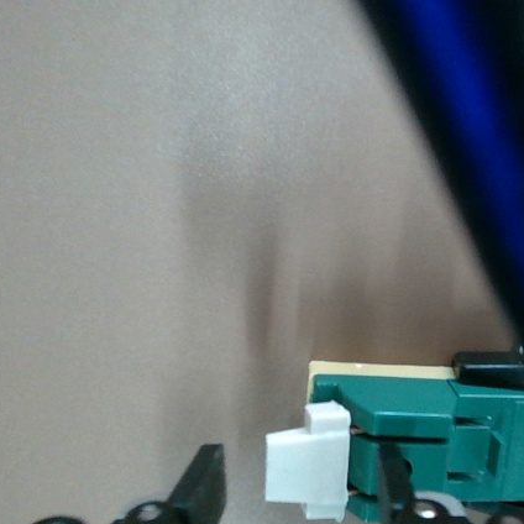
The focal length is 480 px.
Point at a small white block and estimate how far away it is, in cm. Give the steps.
Location: (307, 469)
Opposite edges: (305, 512), (309, 403)
Size in the image = sqrt((309 - 305)^2 + (512 - 403)^2) = 109 px
Physical size: about 3.6 cm
Depth = focal length * physical size / size in the image = 480 * 3.6 / 109 = 15.9 cm
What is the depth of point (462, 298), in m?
0.194
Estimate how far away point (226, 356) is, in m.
0.194
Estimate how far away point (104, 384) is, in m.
0.193
